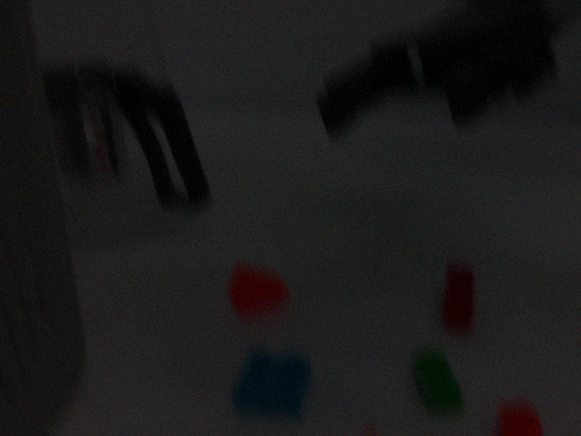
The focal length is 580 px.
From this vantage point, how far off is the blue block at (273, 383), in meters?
Around 0.269 m.
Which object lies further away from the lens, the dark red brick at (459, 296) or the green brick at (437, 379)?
The more distant is the dark red brick.
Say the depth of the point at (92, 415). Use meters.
The point at (92, 415) sits about 0.268 m away.
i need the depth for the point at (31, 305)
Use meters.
Maybe 0.231 m.
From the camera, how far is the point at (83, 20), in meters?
That's 0.692 m.
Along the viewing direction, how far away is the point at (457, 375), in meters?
That's 0.286 m.
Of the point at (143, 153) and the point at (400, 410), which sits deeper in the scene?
The point at (143, 153).
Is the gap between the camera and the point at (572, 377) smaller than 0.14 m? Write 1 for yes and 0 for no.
0
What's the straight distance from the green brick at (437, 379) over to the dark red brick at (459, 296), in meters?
Straight line: 0.076 m.
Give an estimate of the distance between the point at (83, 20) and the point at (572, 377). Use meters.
They're about 0.641 m apart.
